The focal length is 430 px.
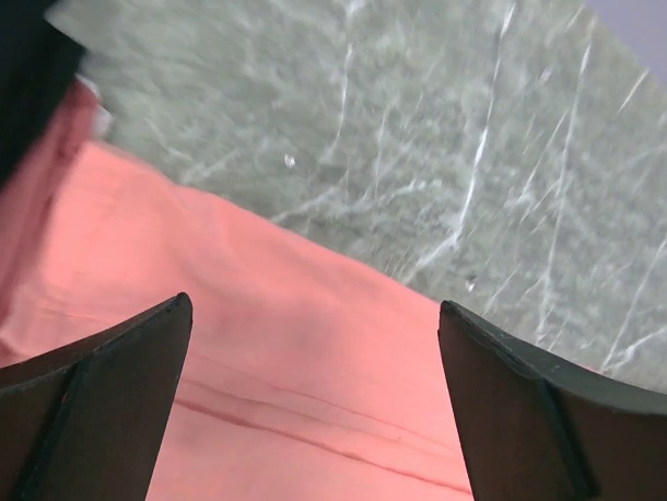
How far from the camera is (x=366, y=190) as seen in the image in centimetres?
30.1

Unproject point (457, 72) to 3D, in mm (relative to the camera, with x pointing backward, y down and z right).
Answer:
(-333, -138, 96)

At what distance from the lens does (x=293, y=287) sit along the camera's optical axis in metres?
0.277

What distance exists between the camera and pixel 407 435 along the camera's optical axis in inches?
12.61

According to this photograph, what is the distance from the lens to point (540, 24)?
371 mm

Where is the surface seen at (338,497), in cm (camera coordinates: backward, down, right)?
(-29.7, 17.4, 0.3)

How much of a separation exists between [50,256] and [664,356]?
0.578 metres

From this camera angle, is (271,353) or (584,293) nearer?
(271,353)

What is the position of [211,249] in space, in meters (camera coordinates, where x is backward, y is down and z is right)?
(-0.253, 0.000, -0.072)

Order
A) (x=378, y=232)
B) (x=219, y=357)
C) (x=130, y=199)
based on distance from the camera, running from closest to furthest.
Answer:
(x=130, y=199)
(x=219, y=357)
(x=378, y=232)

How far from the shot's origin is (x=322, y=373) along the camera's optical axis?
29.0cm

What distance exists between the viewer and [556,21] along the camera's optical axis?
0.379m

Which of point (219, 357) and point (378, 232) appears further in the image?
point (378, 232)

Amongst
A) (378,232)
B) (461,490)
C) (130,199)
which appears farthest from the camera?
(461,490)

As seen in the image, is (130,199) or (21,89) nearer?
(21,89)

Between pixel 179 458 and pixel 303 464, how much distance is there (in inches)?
3.22

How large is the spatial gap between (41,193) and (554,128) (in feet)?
1.280

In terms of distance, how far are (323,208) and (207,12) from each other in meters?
0.136

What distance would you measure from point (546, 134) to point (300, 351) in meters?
0.286

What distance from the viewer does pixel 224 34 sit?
257mm

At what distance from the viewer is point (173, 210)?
8.92 inches

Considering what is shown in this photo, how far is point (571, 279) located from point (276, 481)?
1.025 ft

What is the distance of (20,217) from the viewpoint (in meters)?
0.177
